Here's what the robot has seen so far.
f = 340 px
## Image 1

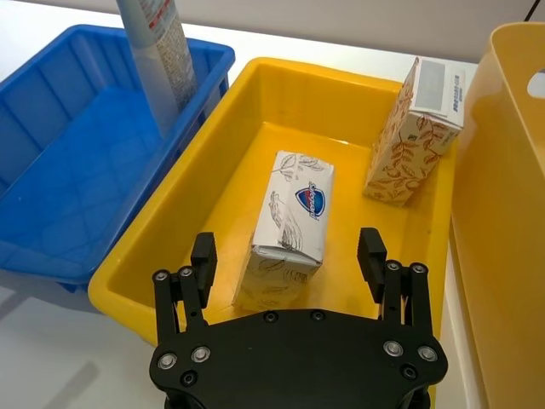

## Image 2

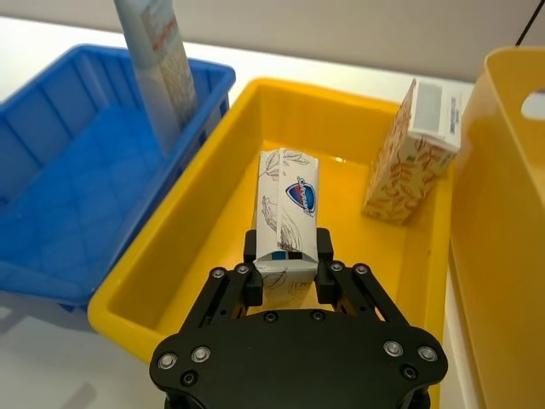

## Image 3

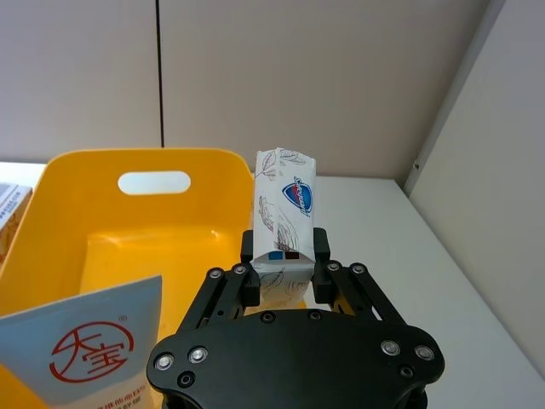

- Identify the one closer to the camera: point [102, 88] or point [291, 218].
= point [291, 218]
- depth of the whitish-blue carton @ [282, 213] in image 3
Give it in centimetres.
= 15.1
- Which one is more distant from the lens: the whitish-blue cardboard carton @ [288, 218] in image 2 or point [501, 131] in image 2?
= point [501, 131] in image 2
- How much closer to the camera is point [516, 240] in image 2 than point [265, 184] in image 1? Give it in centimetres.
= 11.5
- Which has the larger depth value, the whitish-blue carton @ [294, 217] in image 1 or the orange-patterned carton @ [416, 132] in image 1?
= orange-patterned carton
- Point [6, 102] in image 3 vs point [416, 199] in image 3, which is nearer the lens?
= point [6, 102] in image 3
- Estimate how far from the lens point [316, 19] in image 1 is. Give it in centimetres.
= 38.6
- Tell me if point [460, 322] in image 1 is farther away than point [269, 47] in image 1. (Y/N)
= N
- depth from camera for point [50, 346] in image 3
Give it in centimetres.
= 14.9
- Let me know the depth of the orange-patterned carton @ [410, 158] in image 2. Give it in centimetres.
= 21.7
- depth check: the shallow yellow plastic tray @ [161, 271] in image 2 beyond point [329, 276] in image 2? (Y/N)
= Y
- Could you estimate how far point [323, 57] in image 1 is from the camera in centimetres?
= 38.7
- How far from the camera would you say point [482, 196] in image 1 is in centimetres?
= 21.2
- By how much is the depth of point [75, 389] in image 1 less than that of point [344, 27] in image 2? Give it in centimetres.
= 16.6
